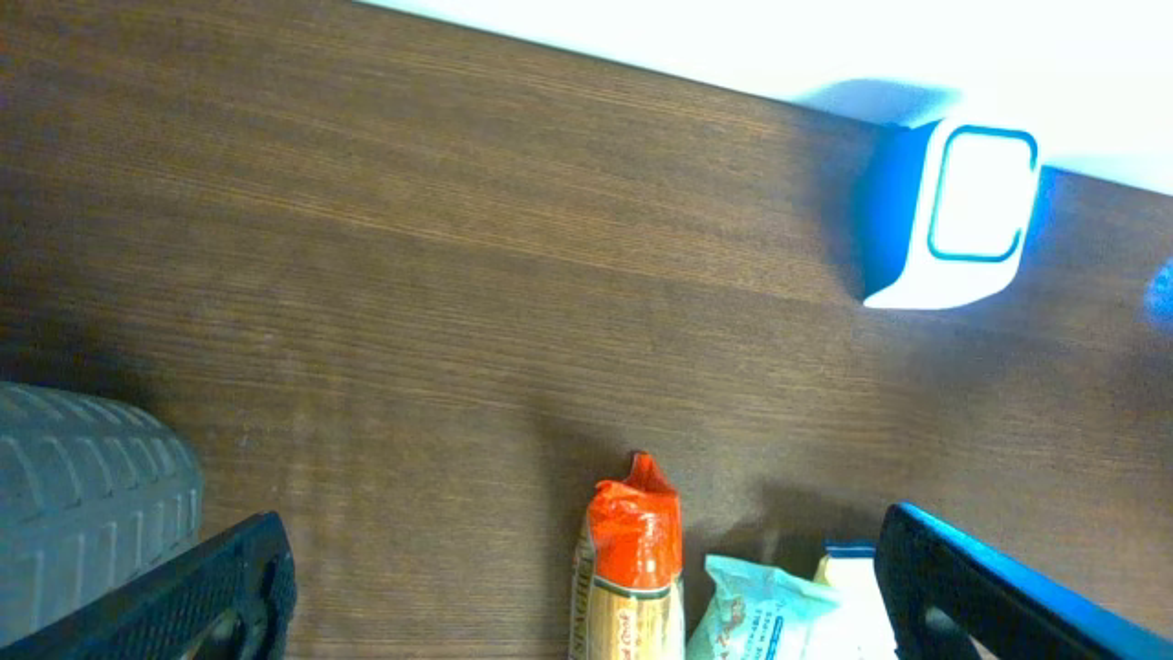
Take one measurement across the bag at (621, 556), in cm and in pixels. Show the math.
Actual size ≈ 6.3 cm
Edges: (574, 556), (680, 556)
Apparent size = 680 − 574 = 106 px
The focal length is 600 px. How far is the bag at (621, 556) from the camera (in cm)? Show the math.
Depth = focal length × actual size ÷ apparent size = 600 × 6.3 ÷ 106 = 35.7 cm
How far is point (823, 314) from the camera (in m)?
0.443
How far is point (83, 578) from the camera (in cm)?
20.8
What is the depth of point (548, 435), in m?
0.389
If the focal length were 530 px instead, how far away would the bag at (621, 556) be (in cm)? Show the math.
Depth = focal length × actual size ÷ apparent size = 530 × 6.3 ÷ 106 = 31.5 cm
